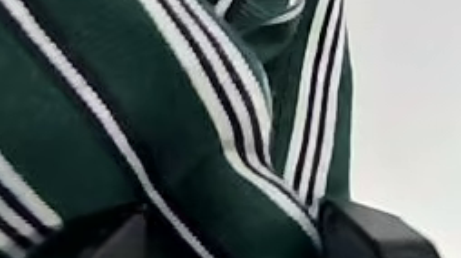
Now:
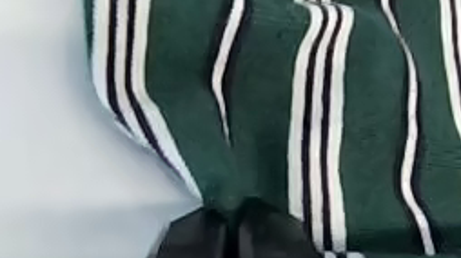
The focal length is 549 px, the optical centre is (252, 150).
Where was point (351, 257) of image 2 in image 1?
moved
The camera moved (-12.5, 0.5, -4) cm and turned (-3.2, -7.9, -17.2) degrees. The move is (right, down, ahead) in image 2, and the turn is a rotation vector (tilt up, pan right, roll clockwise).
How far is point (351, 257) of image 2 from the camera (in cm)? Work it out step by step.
Match in image 1: it moved, so can't triangulate
Estimated depth: about 9.6 cm
